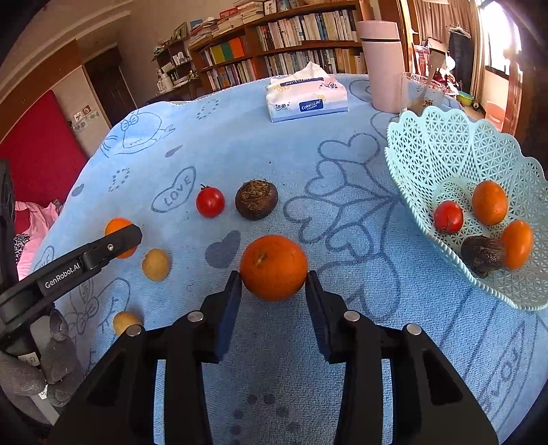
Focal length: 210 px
Query: Of the tissue pack and the cherry tomato at pixel (448, 215), how many sit further right in the photo than the cherry tomato at pixel (448, 215): none or one?
Result: none
Query: To get the cherry tomato at pixel (448, 215) out of the picture by the shortest sideways route, do I slide it left or right?
Result: right
Query: Which word should not go in the gap of 'in real life, the dark fruit at pixel (256, 200) is ___ than the tissue pack', smaller or bigger?
Result: bigger
Query: Claim one: the tissue pack is bigger than the dark fruit at pixel (256, 200). Claim two: the dark fruit at pixel (256, 200) is bigger than the tissue pack. Which claim is true, claim one or claim two?
Result: claim one
